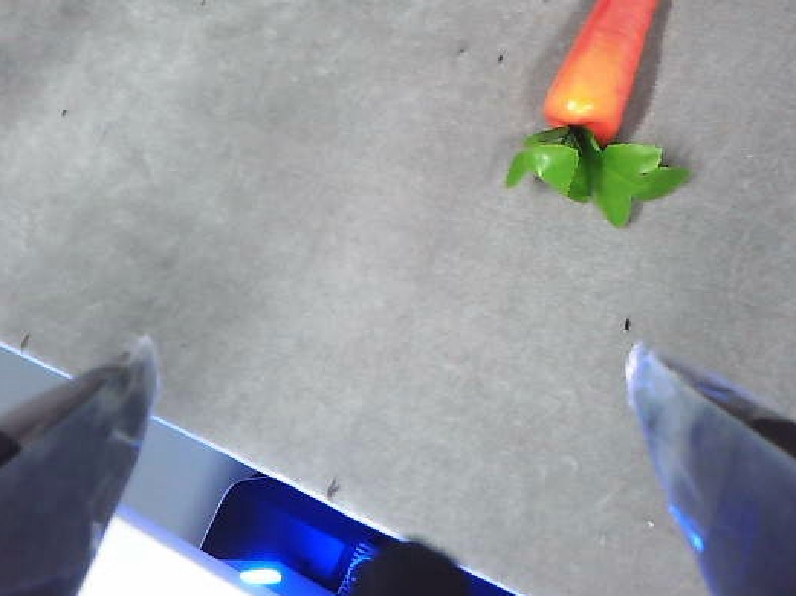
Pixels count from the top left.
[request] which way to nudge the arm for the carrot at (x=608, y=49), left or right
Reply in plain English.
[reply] Easy: right.
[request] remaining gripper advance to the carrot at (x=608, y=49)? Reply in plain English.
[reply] That'd be 23.4 centimetres.
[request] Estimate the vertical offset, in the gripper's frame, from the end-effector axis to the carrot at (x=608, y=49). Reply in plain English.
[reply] Should be 3.2 centimetres up.
